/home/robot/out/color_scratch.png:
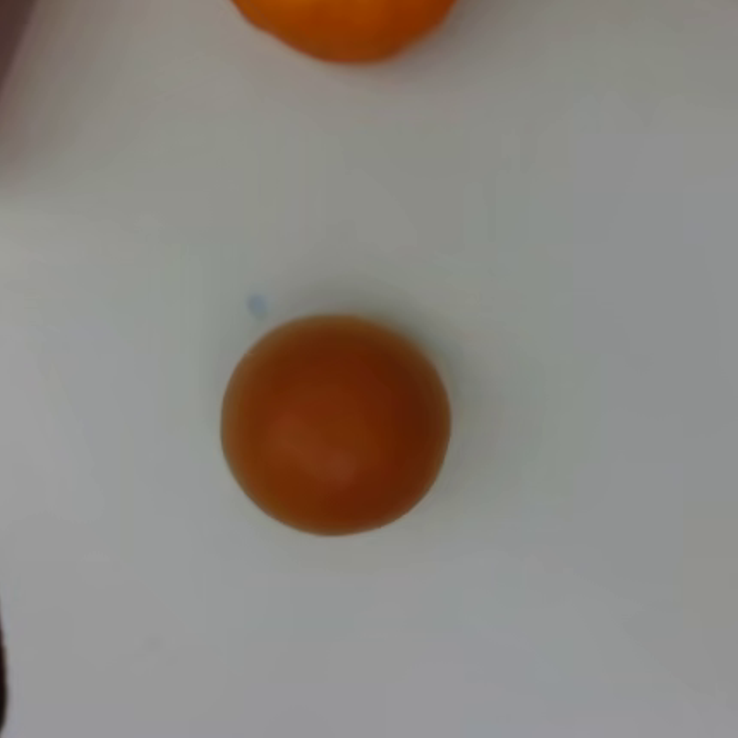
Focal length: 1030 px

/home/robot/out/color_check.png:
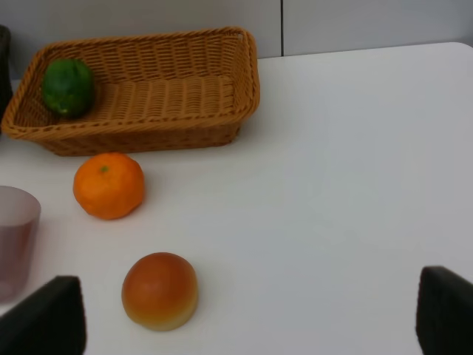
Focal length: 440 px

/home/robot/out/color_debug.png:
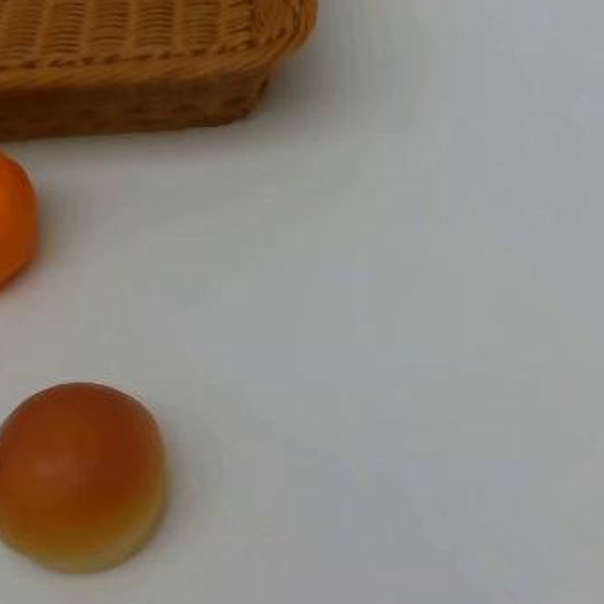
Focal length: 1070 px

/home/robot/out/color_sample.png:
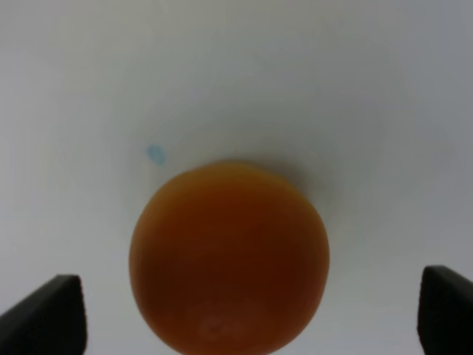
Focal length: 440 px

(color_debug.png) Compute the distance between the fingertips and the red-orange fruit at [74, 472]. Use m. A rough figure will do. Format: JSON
{"value_m": 0.25}
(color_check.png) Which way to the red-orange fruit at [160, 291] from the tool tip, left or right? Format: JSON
{"value": "left"}
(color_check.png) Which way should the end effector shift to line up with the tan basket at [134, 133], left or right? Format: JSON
{"value": "left"}
